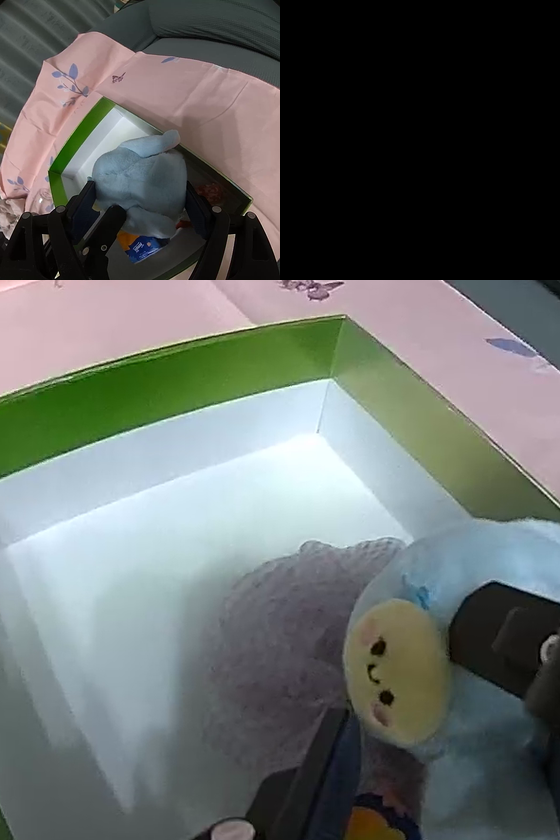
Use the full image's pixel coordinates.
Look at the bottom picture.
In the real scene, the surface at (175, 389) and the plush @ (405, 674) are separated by 0.162 metres, point to point.
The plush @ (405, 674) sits 0.109 metres from the camera.
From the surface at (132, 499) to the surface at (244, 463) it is 0.056 metres.
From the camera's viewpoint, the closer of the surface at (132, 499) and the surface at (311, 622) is the surface at (311, 622).
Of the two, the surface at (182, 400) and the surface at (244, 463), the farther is the surface at (244, 463).
